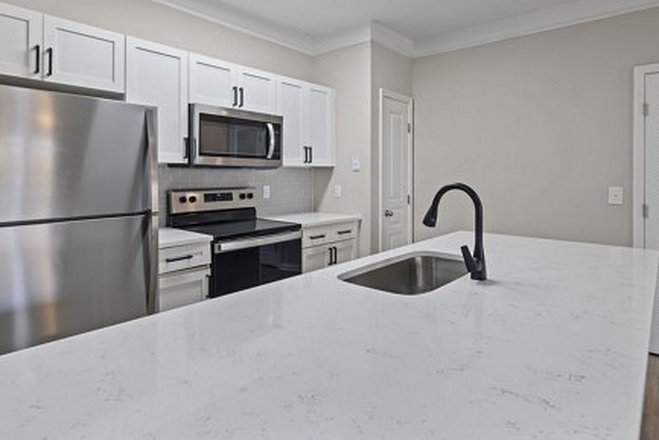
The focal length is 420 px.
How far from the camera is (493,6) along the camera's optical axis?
317 cm

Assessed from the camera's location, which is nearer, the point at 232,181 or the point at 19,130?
the point at 19,130

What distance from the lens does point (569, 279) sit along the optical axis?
1.46m

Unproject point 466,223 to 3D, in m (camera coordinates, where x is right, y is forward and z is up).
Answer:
(1.28, 3.83, -0.02)

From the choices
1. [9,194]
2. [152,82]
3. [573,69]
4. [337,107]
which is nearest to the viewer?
[9,194]

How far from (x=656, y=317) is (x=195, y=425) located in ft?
11.3

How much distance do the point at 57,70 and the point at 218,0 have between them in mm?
1402

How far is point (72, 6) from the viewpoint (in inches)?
98.7

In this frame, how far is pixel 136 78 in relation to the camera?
2.54 m

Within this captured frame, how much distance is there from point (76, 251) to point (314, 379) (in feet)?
5.38

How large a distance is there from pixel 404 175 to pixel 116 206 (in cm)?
274

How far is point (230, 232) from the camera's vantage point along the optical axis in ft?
9.02

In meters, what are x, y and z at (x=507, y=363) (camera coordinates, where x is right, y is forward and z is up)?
(0.35, 0.82, -0.28)

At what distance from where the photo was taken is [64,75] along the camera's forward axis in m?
2.23

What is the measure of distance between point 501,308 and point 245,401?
78cm

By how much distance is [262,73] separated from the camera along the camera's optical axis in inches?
128

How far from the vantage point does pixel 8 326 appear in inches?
70.7

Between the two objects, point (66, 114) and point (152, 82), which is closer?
point (66, 114)

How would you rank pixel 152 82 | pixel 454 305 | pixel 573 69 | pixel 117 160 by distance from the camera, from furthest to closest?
pixel 573 69
pixel 152 82
pixel 117 160
pixel 454 305

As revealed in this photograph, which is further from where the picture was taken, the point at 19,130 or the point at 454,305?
the point at 19,130

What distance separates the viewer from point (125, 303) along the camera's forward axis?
2.14m

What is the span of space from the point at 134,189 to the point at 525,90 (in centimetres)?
307

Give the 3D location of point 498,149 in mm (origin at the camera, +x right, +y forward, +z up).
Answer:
(1495, 3584, 623)
